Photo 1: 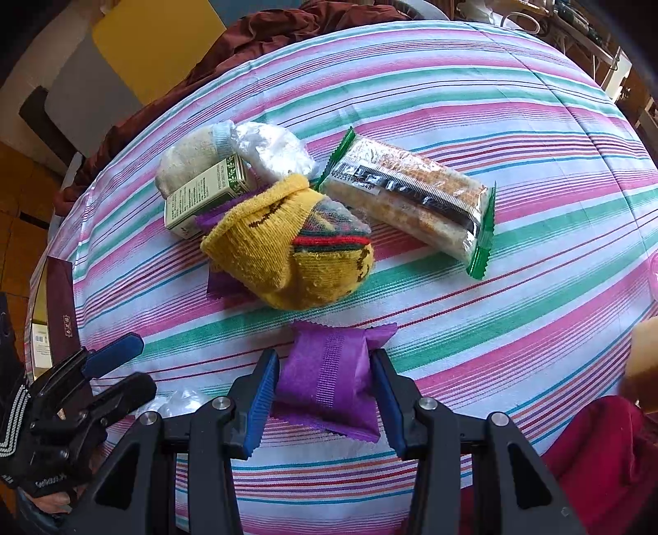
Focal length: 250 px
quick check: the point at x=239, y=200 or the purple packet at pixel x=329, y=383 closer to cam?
purple packet at pixel x=329, y=383
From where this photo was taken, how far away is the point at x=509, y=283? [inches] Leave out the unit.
4.7
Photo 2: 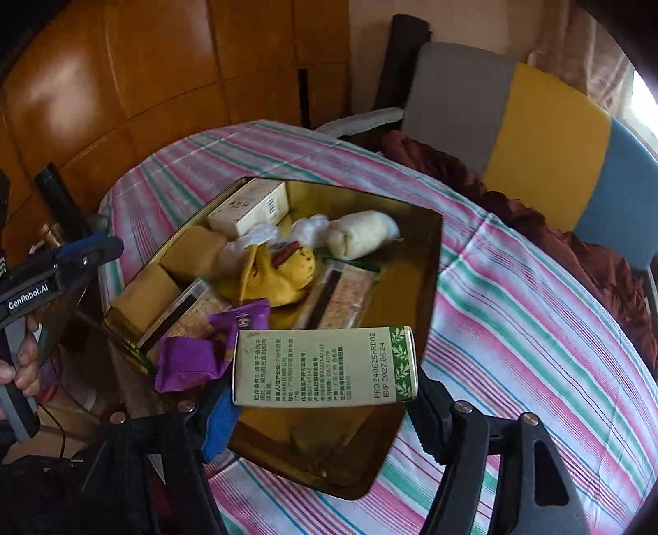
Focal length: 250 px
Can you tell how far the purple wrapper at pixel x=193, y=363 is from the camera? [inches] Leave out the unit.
6.8
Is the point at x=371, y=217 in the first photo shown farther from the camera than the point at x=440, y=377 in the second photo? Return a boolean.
False
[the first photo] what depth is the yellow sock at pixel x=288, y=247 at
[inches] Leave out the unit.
4.1
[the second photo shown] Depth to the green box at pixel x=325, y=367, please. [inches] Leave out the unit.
3.6
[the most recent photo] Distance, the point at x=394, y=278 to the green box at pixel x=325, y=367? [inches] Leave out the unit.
7.6
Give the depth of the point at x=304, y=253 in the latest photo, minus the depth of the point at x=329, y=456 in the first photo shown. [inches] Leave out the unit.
4.0
